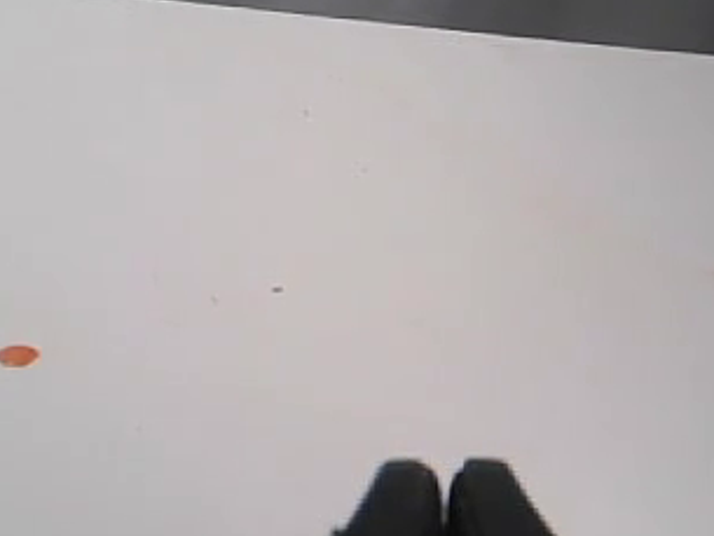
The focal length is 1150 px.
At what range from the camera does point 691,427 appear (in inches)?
16.69

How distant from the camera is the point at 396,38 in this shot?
0.700 metres

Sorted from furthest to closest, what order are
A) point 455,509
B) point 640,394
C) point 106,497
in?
point 640,394 → point 106,497 → point 455,509

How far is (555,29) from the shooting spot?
1.277 meters

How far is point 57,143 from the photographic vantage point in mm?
544

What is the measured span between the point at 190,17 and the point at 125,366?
0.327 meters

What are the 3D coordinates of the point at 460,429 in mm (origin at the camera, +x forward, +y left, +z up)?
(408, -37, -58)

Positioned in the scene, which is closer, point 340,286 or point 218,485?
point 218,485

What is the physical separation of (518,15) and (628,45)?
135mm

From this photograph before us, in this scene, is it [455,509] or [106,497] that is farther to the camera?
[106,497]

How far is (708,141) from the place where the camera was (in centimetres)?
63.4

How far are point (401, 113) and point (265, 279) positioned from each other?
0.178 metres

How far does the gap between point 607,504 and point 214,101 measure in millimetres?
314

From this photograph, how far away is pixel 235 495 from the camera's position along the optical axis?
371mm

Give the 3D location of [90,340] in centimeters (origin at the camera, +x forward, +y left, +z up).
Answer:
(42.7, 9.7, -2.6)

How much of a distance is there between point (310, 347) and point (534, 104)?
0.885 ft

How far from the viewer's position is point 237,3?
1.236m

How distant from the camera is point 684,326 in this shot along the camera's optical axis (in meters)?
0.478

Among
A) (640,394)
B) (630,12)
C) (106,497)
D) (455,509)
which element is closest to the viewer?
(455,509)

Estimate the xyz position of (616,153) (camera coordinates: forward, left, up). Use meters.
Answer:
(0.606, -0.138, 0.061)

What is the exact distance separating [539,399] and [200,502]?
0.135 meters

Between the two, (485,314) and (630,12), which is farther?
(630,12)

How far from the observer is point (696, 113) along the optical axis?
2.170ft
